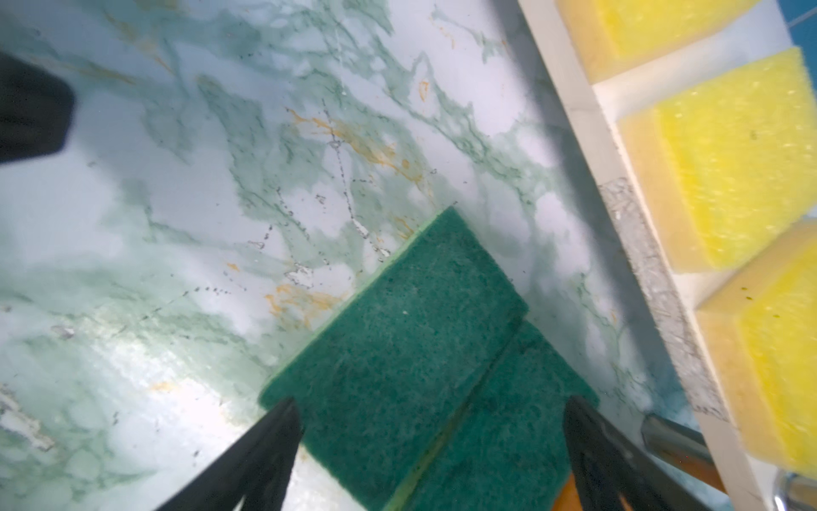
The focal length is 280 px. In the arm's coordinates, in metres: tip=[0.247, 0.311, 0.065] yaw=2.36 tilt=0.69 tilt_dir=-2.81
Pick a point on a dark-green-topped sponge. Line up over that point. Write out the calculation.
Dark-green-topped sponge: at (387, 371)
Spot straight below the gripper: (399, 377)
Gap right in the picture ≈ -0.006 m
Gap up in the picture ≈ 0.003 m
Picture right, in the arm's axes = (cos(yaw), sin(yaw)) = (cos(2.36), sin(2.36)) = (-0.710, 0.704)
Picture up, in the arm's axes = (-sin(yaw), cos(yaw)) = (-0.704, -0.710)
Move = gap right × picture right + gap up × picture up = -0.006 × (-0.710, 0.704) + 0.003 × (-0.704, -0.710) = (0.002, -0.006) m
Target = tip + move = (0.247, 0.311) + (0.002, -0.006) = (0.249, 0.305) m
Length of the move = √(0.002² + (-0.006)²) = 0.006 m
Already lined up (within 0.02 m)? 0.006 < 0.02, so yes
